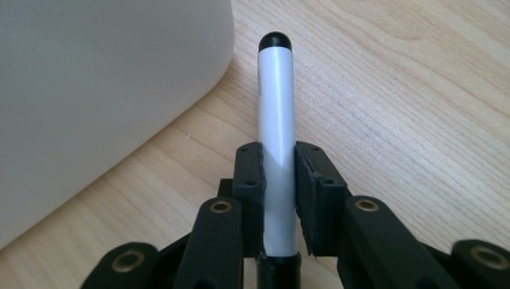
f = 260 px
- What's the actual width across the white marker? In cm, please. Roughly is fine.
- around 1 cm
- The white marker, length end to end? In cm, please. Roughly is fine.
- around 8 cm
